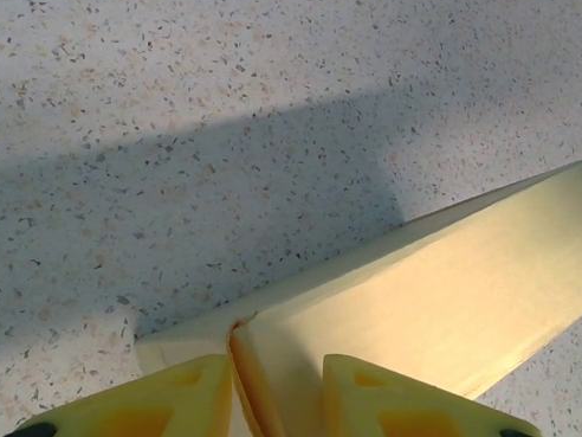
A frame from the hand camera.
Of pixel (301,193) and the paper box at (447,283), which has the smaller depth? the paper box at (447,283)
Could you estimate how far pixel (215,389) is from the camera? roughly 7.5 cm
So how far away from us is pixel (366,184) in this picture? roughly 24.9 cm
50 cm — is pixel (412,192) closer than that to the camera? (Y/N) Y
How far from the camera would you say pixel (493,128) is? roughly 31.5 cm
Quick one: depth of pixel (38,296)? roughly 16.3 cm
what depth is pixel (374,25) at roughly 28.0 cm
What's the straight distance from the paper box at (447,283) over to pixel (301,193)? roughly 11.8 cm
